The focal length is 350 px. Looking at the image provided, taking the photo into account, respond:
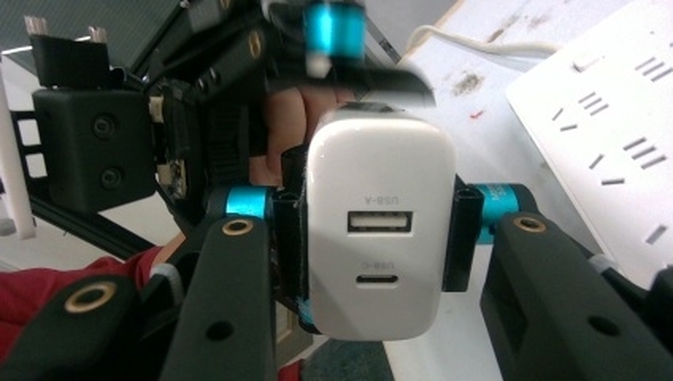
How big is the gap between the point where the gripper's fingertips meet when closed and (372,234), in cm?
3.0

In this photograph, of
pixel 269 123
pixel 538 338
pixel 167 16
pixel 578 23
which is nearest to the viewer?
pixel 538 338

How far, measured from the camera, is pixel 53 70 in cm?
12.8

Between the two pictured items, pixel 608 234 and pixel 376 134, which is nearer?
pixel 376 134

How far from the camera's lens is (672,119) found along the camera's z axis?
0.446 feet

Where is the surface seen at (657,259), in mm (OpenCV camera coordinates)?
(105, 23, 112)

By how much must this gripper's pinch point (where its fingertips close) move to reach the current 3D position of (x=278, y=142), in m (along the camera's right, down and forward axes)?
(-0.037, -0.030, 0.054)

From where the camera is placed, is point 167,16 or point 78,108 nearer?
point 78,108

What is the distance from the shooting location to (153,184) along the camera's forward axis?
0.489 feet

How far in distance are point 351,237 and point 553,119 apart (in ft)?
0.511

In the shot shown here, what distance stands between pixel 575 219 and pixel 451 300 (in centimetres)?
7.6

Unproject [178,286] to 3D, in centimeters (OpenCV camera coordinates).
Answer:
(-3.3, 2.0, 7.2)

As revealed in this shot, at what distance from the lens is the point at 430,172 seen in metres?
0.078

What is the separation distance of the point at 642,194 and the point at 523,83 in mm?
113

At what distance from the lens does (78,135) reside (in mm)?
124

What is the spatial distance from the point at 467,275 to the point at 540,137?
0.406 ft

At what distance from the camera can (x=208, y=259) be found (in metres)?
0.064

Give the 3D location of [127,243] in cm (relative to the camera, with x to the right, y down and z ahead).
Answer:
(-92.5, 23.8, 152.4)

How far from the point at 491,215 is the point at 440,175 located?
2.1cm

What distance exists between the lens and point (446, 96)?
338 millimetres

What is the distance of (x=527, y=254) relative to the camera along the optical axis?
0.216 ft

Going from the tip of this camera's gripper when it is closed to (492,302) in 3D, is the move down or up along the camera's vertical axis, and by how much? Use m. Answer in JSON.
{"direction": "down", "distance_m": 0.019}

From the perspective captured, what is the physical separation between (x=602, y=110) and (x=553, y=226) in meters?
0.125

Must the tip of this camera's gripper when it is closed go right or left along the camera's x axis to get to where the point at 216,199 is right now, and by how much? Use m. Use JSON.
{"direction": "left", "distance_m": 0.040}

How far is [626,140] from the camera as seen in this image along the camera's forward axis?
14.4cm

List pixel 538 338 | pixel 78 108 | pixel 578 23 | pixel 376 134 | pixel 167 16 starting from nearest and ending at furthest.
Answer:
1. pixel 538 338
2. pixel 376 134
3. pixel 78 108
4. pixel 578 23
5. pixel 167 16
